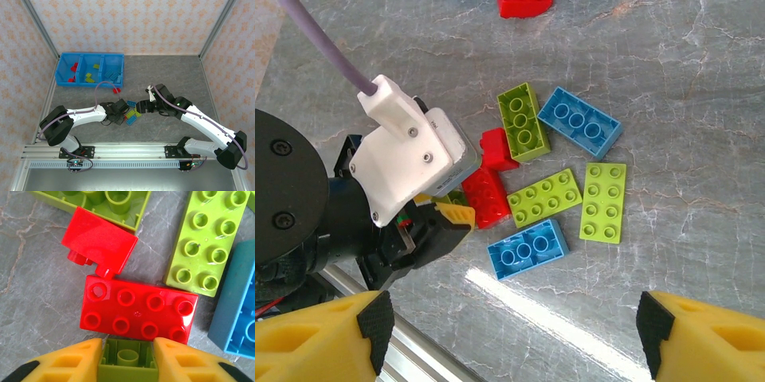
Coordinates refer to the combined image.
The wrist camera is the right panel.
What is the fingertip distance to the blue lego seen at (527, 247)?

It measures 17.6 centimetres.

